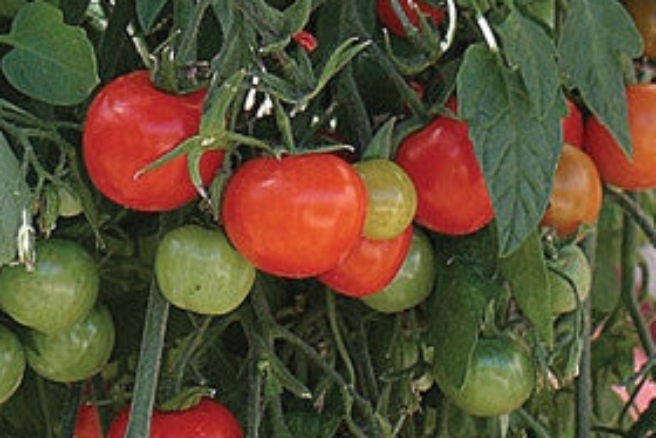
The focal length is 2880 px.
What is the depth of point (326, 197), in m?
0.643
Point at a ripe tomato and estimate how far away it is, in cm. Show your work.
Location: (294, 211)
Endpoints: (221, 219), (366, 204)
Size in the image = √((366 − 221)² + (219 − 204)²) = 146 px
Real size ≈ 3.3 cm
Depth = focal length × real size ÷ size in the image = 2880 × 3.3 ÷ 146 = 65.1 cm
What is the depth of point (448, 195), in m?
0.698
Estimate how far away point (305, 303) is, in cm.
75.1
